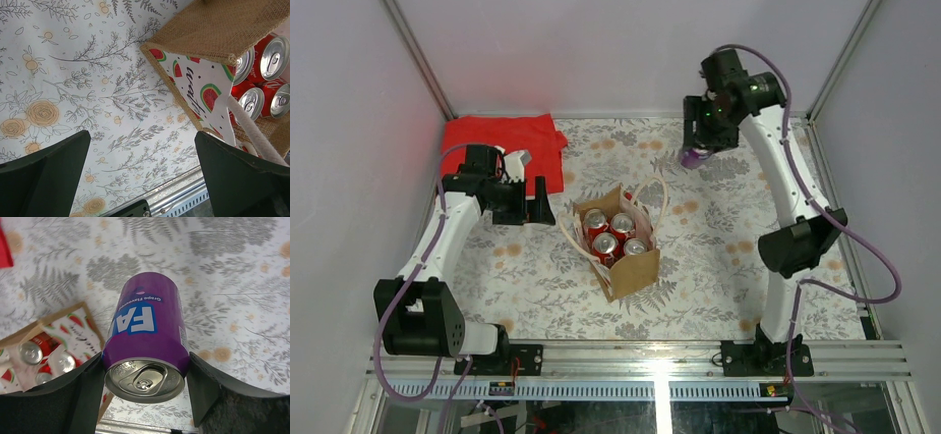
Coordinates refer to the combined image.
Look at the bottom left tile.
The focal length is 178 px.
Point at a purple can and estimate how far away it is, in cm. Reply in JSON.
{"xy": [146, 325], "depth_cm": 11.4}
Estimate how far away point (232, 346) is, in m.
0.400
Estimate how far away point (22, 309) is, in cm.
44.1
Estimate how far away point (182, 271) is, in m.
0.364
